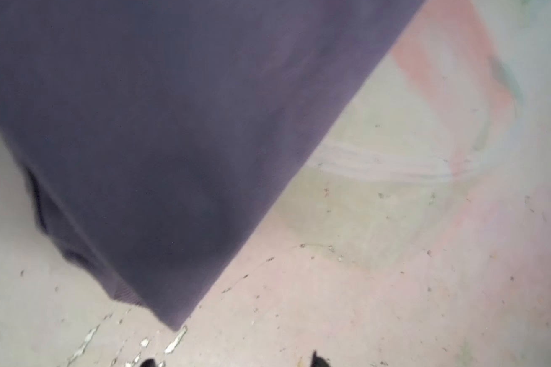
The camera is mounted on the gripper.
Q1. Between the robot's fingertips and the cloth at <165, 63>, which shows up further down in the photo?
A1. the robot's fingertips

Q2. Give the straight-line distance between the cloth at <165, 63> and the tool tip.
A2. 12.0 cm

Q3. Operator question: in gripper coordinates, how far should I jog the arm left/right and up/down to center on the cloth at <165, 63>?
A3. 3.3 cm left, then 8.0 cm up

